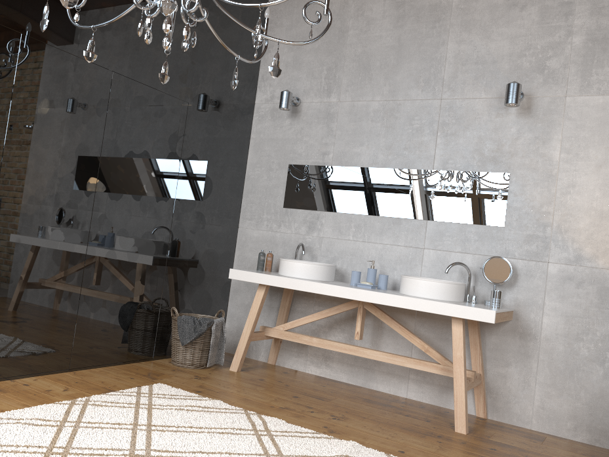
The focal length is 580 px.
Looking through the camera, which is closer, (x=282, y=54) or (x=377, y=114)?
(x=377, y=114)

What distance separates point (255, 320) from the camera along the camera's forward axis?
443cm

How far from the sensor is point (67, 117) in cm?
362

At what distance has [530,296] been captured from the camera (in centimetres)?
391

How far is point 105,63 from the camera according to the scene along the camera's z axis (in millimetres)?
3817

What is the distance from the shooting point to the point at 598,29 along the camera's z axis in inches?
151

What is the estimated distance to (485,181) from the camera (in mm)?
4119

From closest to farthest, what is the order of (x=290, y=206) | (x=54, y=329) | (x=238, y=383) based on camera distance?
1. (x=54, y=329)
2. (x=238, y=383)
3. (x=290, y=206)

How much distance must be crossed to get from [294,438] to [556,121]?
268cm

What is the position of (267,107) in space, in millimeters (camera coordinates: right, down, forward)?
(-327, -1080, 5163)

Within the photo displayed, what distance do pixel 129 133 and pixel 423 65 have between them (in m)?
2.25

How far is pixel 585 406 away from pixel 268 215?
2.79m

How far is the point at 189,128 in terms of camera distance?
4553mm

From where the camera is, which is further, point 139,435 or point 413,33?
point 413,33

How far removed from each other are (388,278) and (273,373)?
115 cm

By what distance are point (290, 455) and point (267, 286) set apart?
1.80 metres

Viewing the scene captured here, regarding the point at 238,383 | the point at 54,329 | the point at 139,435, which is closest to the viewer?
the point at 139,435

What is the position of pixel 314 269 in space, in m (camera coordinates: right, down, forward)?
(0.07, 0.30, 4.30)

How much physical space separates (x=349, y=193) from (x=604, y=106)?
1.89 meters

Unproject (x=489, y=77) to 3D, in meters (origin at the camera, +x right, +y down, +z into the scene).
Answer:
(1.34, -1.09, 4.18)

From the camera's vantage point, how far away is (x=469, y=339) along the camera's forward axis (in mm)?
4003

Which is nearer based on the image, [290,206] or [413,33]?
[413,33]

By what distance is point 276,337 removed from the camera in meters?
4.79
